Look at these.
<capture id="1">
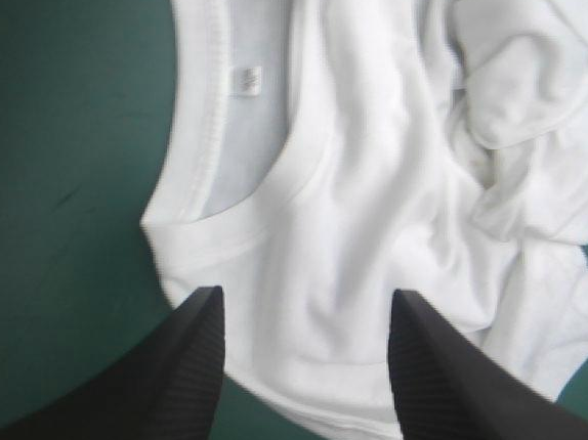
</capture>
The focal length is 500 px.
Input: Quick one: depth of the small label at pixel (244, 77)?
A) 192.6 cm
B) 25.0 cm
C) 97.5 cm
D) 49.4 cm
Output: B)
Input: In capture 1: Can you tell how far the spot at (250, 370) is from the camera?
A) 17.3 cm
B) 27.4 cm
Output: B)
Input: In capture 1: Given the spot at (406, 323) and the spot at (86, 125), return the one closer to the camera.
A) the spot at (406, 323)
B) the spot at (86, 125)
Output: A)
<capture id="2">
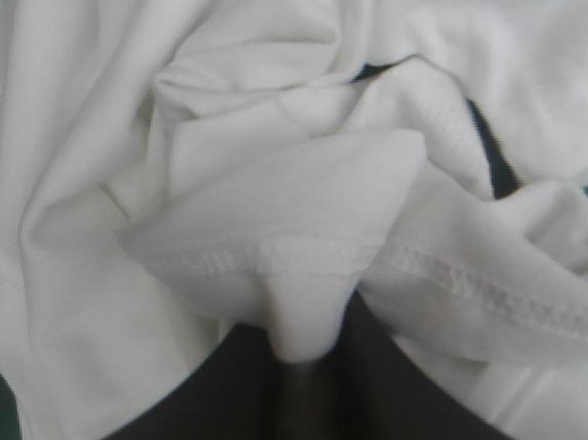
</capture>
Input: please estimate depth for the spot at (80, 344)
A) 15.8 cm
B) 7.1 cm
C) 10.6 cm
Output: A)
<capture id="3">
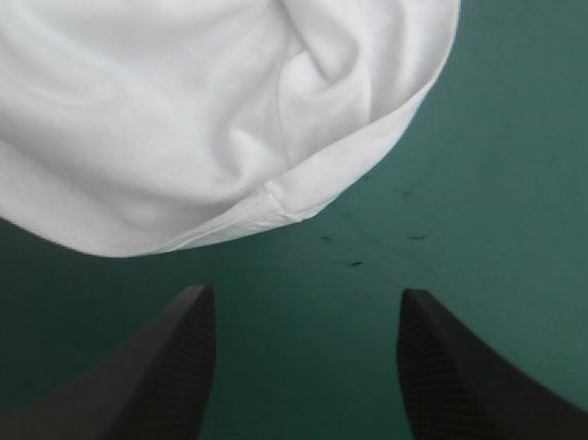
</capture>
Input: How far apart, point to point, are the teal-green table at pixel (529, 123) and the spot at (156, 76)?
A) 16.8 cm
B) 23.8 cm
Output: A)
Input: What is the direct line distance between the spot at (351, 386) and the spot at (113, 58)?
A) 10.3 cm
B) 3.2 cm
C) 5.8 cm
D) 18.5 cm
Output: D)
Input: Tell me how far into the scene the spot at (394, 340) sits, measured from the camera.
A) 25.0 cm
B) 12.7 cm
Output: A)
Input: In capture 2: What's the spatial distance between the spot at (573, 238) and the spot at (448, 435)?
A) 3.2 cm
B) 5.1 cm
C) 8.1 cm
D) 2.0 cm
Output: C)
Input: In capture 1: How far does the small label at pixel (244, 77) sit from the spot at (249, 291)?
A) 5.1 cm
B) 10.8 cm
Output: B)
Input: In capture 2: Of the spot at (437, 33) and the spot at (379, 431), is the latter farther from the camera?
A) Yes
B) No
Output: B)
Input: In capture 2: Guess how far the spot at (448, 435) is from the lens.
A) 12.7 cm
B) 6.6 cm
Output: B)
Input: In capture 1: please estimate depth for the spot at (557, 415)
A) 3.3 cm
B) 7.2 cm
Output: B)
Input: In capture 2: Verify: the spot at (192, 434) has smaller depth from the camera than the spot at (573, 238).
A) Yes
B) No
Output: A)
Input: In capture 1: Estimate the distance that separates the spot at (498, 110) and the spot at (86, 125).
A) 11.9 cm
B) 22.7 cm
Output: B)
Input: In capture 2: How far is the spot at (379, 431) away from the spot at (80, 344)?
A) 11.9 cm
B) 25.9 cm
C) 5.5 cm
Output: A)
